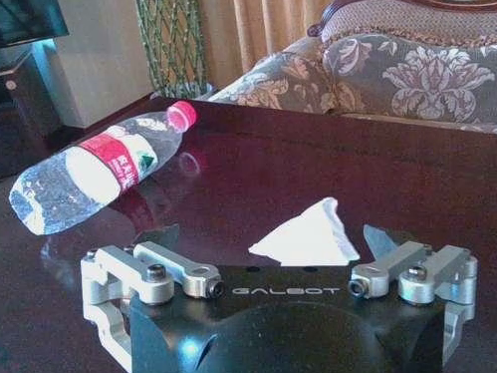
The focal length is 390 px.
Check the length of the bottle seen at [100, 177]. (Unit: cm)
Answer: Somewhere around 21.1cm.
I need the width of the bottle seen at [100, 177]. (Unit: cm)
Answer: My estimate is 6.1cm.
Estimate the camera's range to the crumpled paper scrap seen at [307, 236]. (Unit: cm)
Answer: Approximately 26.6cm.
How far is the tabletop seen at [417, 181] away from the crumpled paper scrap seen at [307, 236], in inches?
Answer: Approximately 5.2in.
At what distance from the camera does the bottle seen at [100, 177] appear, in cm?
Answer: Roughly 34.4cm.
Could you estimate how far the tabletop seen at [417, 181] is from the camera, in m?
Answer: Depth: 0.339m.
